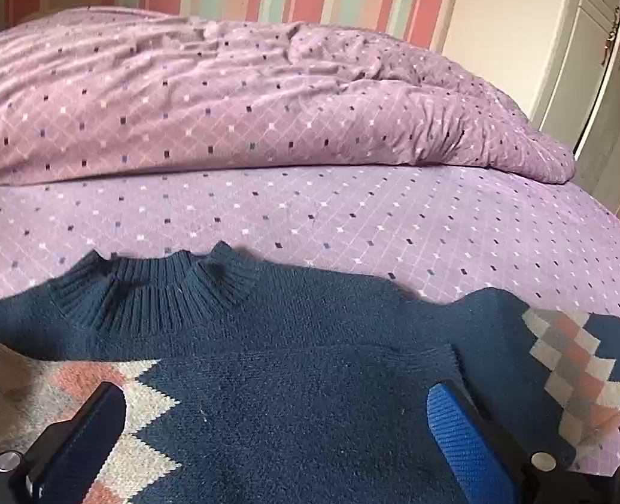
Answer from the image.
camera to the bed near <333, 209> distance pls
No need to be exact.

~45 centimetres

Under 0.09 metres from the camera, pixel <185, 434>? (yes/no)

no

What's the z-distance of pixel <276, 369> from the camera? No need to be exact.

~25 centimetres

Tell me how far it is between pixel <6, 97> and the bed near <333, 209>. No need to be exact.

~46 centimetres

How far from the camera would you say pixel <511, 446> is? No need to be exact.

~7 centimetres

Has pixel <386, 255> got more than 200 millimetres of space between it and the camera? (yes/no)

yes

